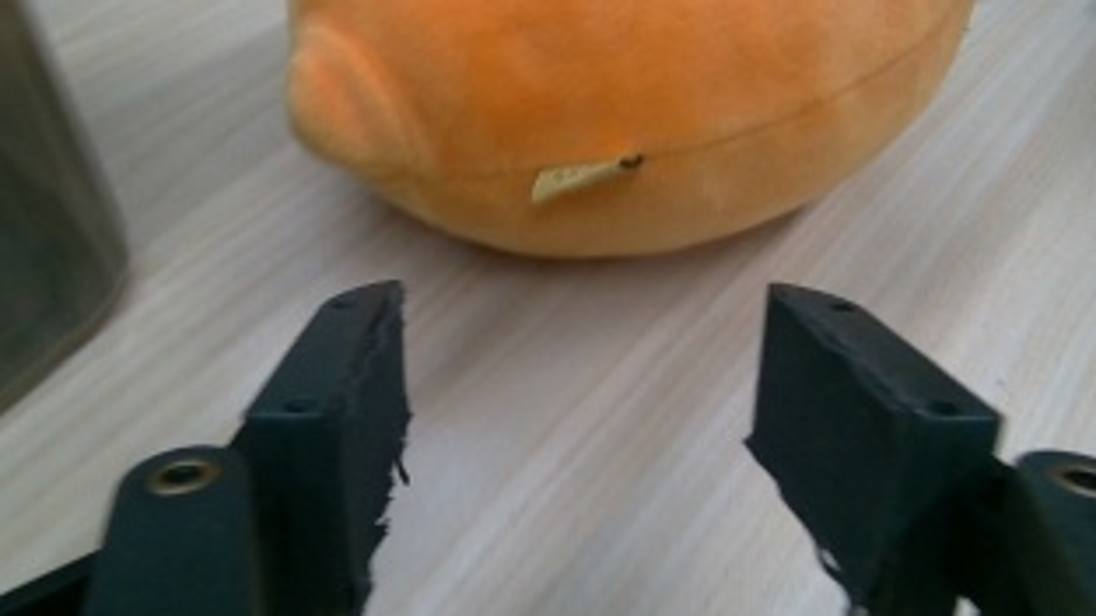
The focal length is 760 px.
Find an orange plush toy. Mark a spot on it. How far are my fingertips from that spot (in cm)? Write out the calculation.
Where the fingertips would meet: pixel (587, 348), depth ~ 11.2 cm
Orange plush toy: pixel (635, 43), depth ~ 12.6 cm
Ahead = object depth - fingertip depth = 12.6 - 11.2 = 1.4 cm
Right of the fingertips ~ 0.9 cm
Down from the fingertips ~ -5.0 cm
Distance = sqrt(ahead**2 + right**2 + down**2) = sqrt(1.4**2 + 0.9**2 + (-5.0)**2) = 5.3 cm
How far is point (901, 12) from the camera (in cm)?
13.3
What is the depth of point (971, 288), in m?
0.184
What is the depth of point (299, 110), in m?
0.136
